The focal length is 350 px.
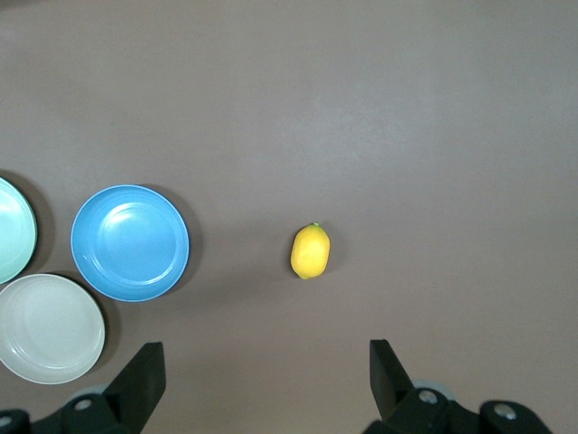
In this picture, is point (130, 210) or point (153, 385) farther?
point (130, 210)

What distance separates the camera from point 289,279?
2.001 feet

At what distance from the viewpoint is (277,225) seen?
599 millimetres

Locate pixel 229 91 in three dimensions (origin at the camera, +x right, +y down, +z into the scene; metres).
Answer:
(-0.101, -0.209, 0.575)

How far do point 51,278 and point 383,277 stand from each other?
57.8cm

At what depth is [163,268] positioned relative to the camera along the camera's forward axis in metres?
0.595

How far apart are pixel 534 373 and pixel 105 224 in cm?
80.0

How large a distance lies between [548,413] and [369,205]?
0.505m

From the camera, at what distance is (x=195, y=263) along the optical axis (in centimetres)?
60.9

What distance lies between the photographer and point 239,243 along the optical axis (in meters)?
0.603

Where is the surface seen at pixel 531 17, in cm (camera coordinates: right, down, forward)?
(38.3, -32.0, 55.3)

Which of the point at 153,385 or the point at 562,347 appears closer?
the point at 153,385

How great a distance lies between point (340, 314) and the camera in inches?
24.23

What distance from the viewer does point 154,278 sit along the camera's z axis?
1.960ft

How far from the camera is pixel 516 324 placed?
0.613m

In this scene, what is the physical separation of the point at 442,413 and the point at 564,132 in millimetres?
658

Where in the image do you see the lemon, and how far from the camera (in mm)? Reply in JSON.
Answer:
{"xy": [310, 251], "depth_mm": 534}

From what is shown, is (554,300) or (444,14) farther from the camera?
(554,300)
